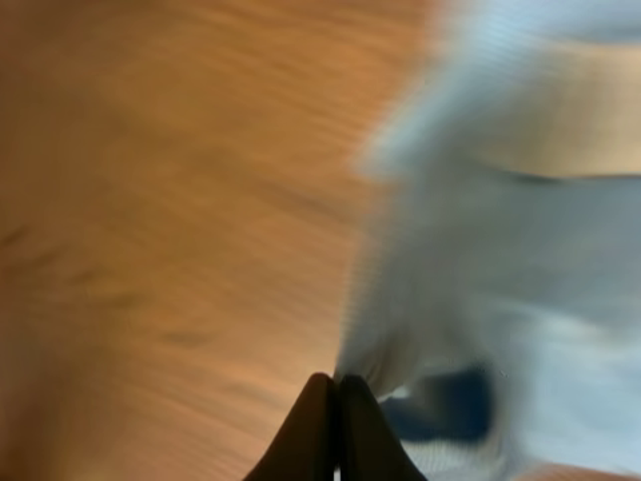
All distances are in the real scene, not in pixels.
Q: how far away is the spot at 15,206 from the spot at 221,318
No need to be exact.
A: The Euclidean distance from the spot at 221,318 to the spot at 15,206 measures 16 centimeters.
Q: how far away is the spot at 505,357 from the spot at 287,293
No need to be exact.
A: The Euclidean distance from the spot at 287,293 to the spot at 505,357 measures 10 centimeters.
Q: how far away is the spot at 32,307 from the spot at 576,352
No need to be exact.
A: The Euclidean distance from the spot at 576,352 to the spot at 32,307 measures 30 centimeters.
Q: What's the camera depth reading for the spot at 287,293? No need to be exact.
A: The z-distance from the camera to the spot at 287,293 is 20 centimeters.
Q: Checking: how far is the spot at 505,357 from my camera right now? No need to be exact.
A: Seen from the camera, the spot at 505,357 lies at a depth of 16 centimeters.
Q: I'd like the distance from the camera to the spot at 221,318. No need to be exact.
A: From the viewpoint of this photo, the spot at 221,318 is 22 centimeters away.
Q: Are the camera and the spot at 478,230 separated by more than 10 centimeters?
A: yes
